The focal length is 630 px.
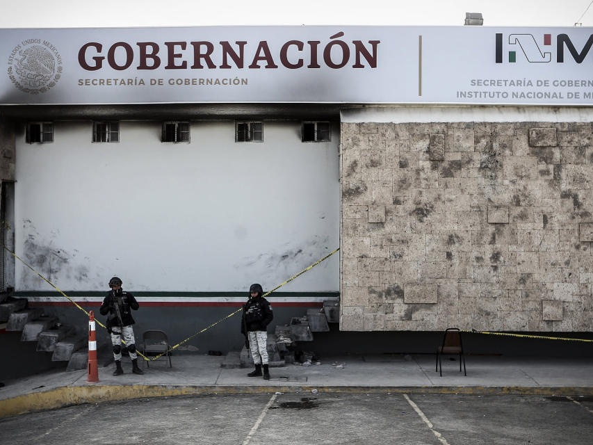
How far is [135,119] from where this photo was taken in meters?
14.3

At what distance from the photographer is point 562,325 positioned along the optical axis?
1289 cm

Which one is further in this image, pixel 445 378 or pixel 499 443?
pixel 445 378

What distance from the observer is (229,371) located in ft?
40.9

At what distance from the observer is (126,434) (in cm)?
884

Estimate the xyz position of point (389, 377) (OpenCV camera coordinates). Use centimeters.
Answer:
(176, 293, 1192)

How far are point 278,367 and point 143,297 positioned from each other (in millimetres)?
3677

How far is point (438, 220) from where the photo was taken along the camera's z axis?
1300 cm

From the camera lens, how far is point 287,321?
14184mm

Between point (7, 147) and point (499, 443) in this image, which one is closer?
point (499, 443)

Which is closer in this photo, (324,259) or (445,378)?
(445,378)

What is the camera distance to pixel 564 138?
13.0 meters

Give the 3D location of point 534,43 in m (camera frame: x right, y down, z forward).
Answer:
(4.91, -3.69, 13.01)

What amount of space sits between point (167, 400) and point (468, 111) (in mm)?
8195

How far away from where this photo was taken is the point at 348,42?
13.2 metres

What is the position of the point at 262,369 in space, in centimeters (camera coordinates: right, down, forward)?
(-65, 282, 1218)

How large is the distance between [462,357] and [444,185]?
395cm

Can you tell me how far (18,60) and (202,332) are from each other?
278 inches

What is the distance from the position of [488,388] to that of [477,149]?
485 centimetres

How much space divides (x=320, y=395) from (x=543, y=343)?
19.3 feet

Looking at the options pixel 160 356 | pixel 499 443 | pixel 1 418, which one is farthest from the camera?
pixel 160 356

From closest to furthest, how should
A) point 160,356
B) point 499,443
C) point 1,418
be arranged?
1. point 499,443
2. point 1,418
3. point 160,356

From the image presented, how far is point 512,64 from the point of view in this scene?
1298cm
